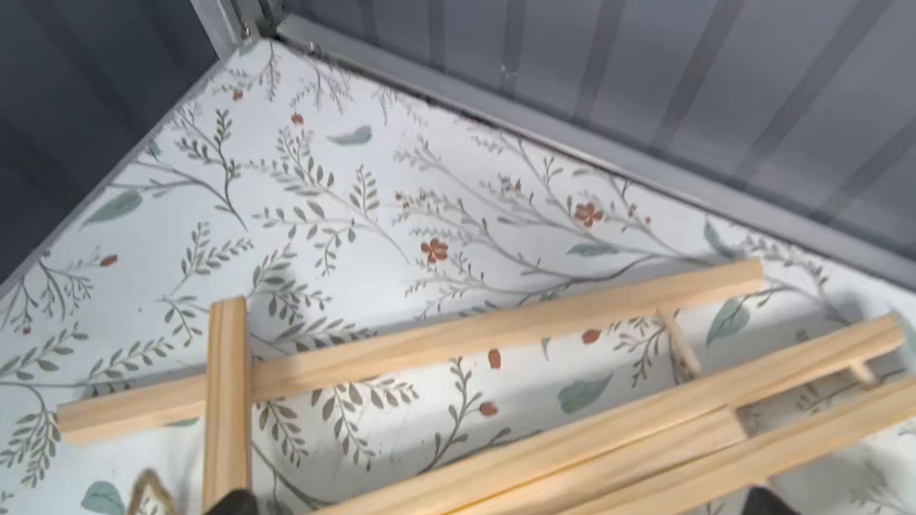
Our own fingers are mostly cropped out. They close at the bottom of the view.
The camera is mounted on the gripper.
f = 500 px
finger-to-crossbar at (227, 403) gap: 15.0 centimetres
fingertip distance (the long slats at (499, 480)): 12.3 centimetres
